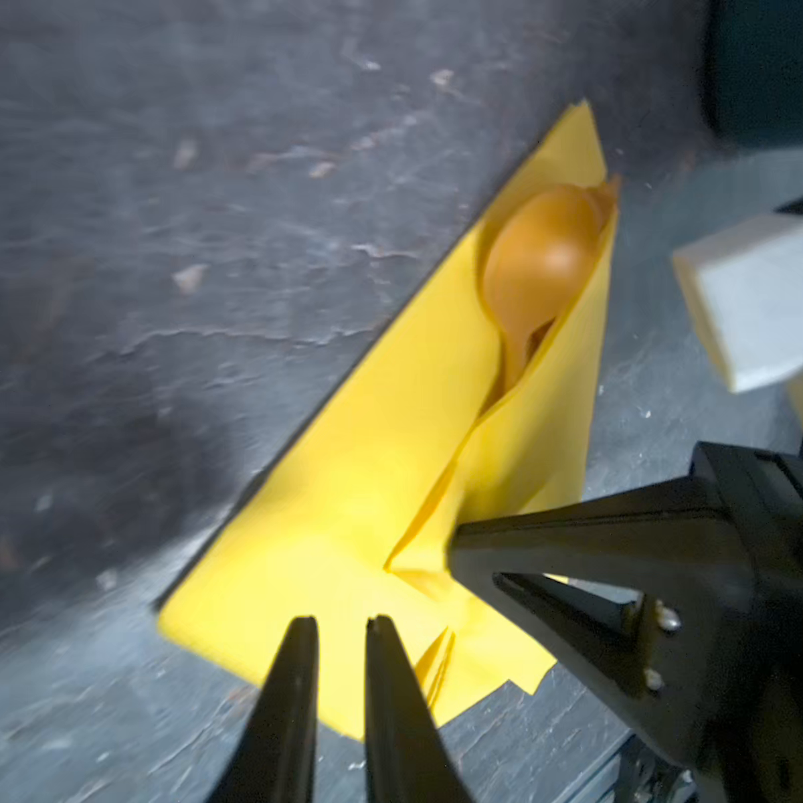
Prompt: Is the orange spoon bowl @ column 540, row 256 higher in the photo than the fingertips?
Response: yes

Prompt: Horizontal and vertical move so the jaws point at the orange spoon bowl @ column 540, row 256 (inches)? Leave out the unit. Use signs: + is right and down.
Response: [+2.6, -2.3]

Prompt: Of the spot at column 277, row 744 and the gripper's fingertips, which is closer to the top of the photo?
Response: the gripper's fingertips

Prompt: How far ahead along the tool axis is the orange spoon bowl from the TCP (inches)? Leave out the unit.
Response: 3.3

